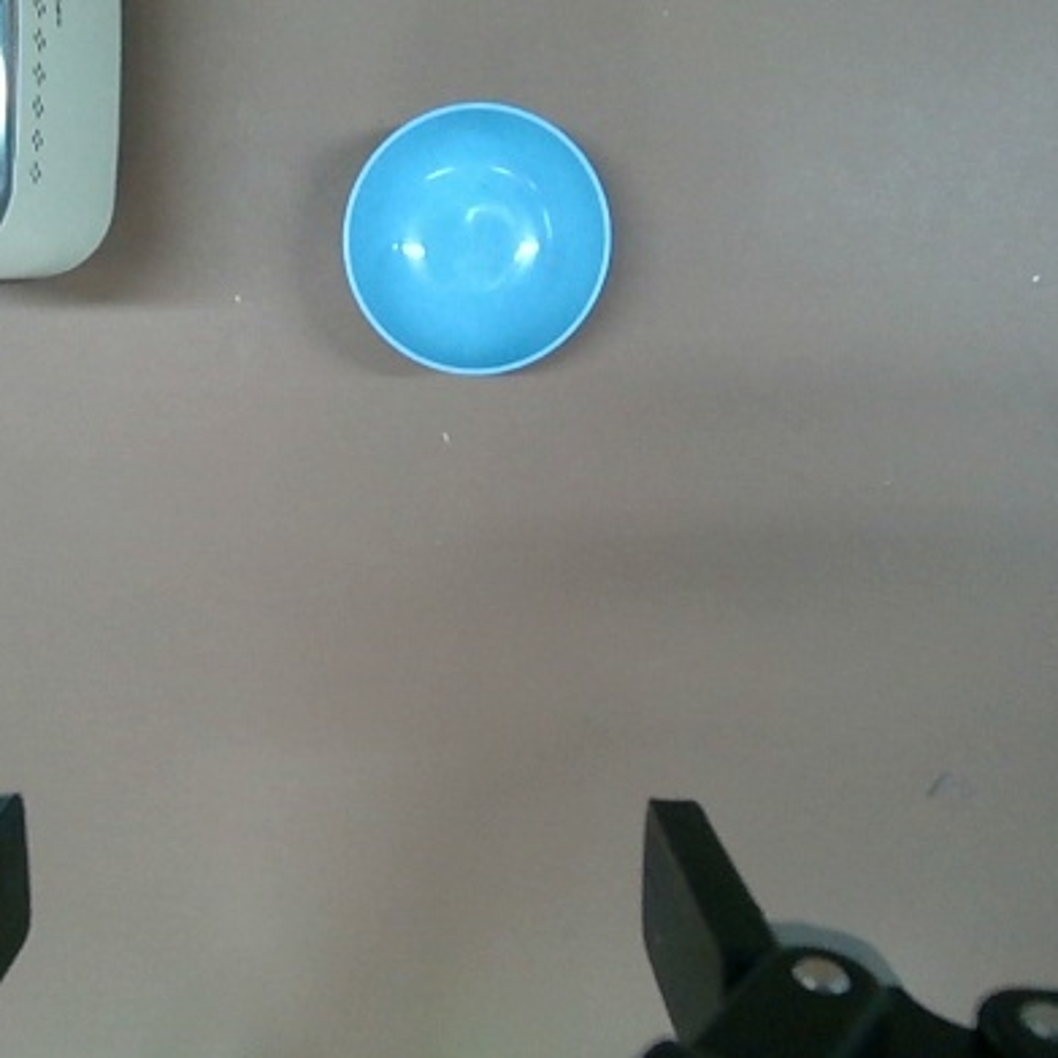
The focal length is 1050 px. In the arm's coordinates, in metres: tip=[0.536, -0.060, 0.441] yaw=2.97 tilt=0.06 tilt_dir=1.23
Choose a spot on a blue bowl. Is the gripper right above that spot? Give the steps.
Blue bowl: pixel (480, 209)
Where the gripper would land: (391, 461)
Error right in the image ≈ 0.051 m
Error up in the image ≈ 0.139 m
Image right, in the arm's axes = (cos(yaw), sin(yaw)) = (cos(2.97), sin(2.97)) = (-0.985, 0.171)
Image up, in the arm's axes = (-sin(yaw), cos(yaw)) = (-0.171, -0.985)
Move = error right * image right + error up * image up = 0.051 * (-0.985, 0.171) + 0.139 * (-0.171, -0.985) = (-0.074, -0.128) m
New position = tip + move = (0.536, -0.060) + (-0.074, -0.128) = (0.462, -0.188) m
Length of the move = sqrt((-0.074)^2 + (-0.128)^2) = 0.148 m
Lined up (within 0.02 m)? 0.148 >= 0.02, so no
